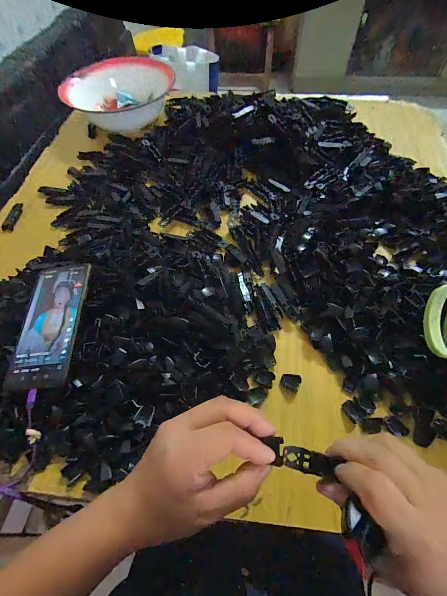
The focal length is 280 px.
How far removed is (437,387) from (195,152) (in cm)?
53.1

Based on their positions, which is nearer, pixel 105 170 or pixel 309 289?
pixel 309 289

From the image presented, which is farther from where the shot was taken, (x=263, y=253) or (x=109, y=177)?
(x=109, y=177)

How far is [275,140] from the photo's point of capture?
52.4 cm

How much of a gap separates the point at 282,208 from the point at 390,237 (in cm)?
17.9

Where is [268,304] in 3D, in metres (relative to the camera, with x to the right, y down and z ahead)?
(0.061, 0.009, 0.381)

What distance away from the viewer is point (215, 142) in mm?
530

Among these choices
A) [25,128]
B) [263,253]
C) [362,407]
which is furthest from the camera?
[25,128]

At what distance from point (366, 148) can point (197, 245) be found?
394 millimetres

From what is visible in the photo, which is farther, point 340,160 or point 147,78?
point 147,78

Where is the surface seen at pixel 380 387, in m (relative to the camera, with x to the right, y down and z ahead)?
(0.182, 0.103, 0.323)

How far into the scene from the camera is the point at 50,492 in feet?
0.95

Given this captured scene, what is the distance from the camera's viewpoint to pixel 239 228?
463 mm

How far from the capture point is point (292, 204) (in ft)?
1.57

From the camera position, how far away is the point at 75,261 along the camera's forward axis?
0.40m

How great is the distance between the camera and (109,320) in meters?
0.34

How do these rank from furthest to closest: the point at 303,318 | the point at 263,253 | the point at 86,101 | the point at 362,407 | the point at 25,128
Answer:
the point at 25,128 > the point at 86,101 > the point at 263,253 > the point at 303,318 > the point at 362,407

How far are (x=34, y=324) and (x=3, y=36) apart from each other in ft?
4.39

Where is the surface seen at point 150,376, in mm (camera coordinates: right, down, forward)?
(-83, 90, 319)

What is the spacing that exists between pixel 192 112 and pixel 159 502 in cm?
67.3

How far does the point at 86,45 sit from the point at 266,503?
1964 millimetres

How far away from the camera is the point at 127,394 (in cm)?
30.8

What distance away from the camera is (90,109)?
0.66m
